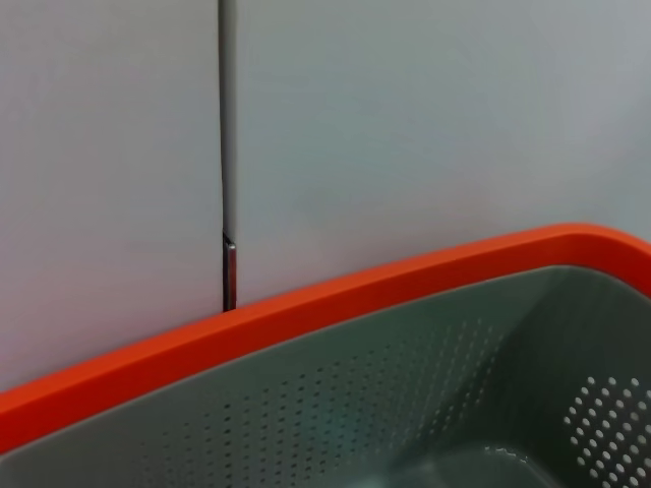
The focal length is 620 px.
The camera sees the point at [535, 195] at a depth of 365 millimetres.
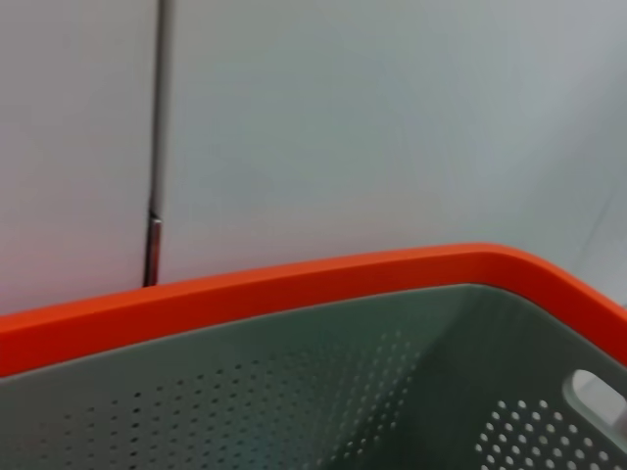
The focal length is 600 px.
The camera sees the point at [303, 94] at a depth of 255 millimetres.
